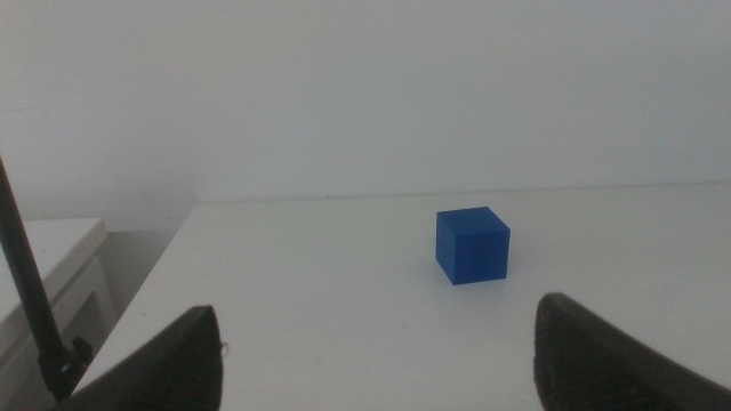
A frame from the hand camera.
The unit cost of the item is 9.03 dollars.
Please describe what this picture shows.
The picture shows a blue cube resting on a white table against a pale wall, with dark gripper fingers at the lower edge and a dark pole at the left.

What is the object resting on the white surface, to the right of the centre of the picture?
A blue cube

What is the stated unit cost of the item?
9.03 dollars

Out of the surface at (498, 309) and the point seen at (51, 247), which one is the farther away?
the point seen at (51, 247)

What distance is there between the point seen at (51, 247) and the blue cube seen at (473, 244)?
Best guess: 44.4 centimetres.

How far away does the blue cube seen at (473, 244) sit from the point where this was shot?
44.9 centimetres, roughly.

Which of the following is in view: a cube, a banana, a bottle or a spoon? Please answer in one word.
Cube

